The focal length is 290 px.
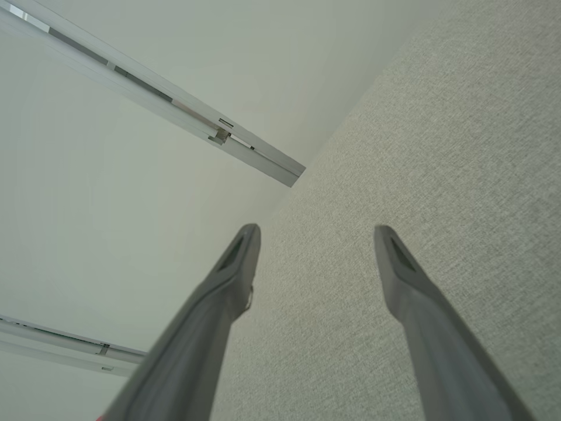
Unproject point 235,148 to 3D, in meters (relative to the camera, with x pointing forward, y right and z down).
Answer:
(0.741, -0.112, -0.156)

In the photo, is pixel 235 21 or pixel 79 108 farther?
pixel 79 108

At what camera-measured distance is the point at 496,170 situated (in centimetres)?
16.2

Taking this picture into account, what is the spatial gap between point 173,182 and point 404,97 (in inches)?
25.63

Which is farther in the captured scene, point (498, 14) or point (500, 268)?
point (498, 14)

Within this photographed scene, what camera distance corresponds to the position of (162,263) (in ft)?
3.13

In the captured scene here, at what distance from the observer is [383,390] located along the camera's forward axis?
0.17 metres

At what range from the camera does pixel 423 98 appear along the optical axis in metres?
0.25

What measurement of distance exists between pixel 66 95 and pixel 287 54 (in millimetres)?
496

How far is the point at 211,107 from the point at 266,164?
0.19m

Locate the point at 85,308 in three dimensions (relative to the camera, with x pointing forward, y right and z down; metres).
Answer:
(1.066, -0.683, 0.345)

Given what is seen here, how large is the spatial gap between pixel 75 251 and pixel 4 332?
45.0 cm

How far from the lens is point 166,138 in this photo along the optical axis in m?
0.72

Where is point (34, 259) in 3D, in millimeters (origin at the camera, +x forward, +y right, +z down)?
(934, -753, 152)

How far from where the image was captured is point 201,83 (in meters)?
0.65

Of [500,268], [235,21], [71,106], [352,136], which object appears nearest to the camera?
[500,268]

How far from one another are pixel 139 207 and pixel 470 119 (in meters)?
0.83

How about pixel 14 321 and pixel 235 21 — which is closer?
pixel 235 21

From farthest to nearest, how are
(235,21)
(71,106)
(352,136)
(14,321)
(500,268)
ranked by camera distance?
(14,321) → (71,106) → (235,21) → (352,136) → (500,268)

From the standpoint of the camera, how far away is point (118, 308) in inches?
42.14

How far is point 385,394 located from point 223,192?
0.70 metres

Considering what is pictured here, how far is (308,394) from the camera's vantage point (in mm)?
219

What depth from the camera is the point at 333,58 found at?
24.39 inches
